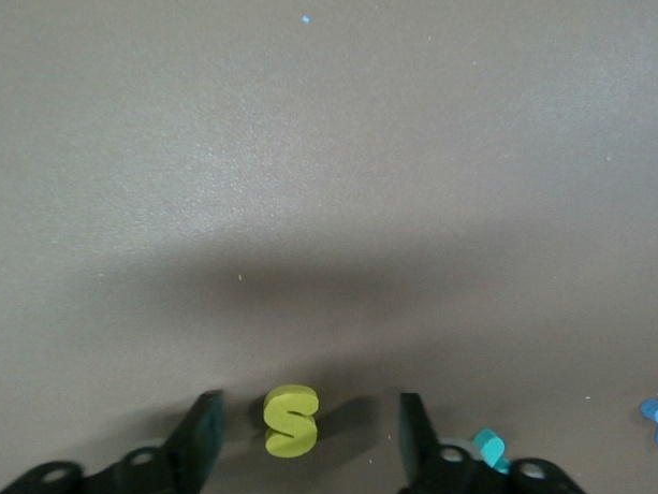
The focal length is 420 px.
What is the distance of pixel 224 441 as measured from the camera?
0.508 feet

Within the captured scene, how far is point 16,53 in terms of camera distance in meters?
0.141

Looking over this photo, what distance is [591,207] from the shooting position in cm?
17.2

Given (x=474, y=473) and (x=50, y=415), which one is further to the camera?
(x=50, y=415)

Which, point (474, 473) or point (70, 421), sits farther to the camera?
point (70, 421)

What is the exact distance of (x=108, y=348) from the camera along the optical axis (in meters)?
0.148

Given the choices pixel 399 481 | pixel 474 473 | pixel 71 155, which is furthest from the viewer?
pixel 399 481

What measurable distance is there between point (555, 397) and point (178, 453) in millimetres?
150

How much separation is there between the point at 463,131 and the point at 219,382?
13.4 cm

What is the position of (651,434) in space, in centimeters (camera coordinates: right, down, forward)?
(14.3, 8.3, 18.0)

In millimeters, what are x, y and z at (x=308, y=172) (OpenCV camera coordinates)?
(-8, -28, 155)

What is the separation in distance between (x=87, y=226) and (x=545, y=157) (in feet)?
0.579

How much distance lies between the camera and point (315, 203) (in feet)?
0.512

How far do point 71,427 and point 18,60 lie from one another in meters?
0.127

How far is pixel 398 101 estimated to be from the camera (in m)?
0.159

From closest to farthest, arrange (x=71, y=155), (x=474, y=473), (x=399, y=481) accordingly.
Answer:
(x=474, y=473), (x=71, y=155), (x=399, y=481)

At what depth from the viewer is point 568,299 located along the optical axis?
172 millimetres

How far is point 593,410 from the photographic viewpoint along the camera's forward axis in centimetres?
17.5

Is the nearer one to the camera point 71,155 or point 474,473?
point 474,473

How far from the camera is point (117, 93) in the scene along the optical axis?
14.5 cm

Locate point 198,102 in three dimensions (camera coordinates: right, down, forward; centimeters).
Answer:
(-4.7, -5.1, 14.9)

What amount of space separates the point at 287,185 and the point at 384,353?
0.246 feet
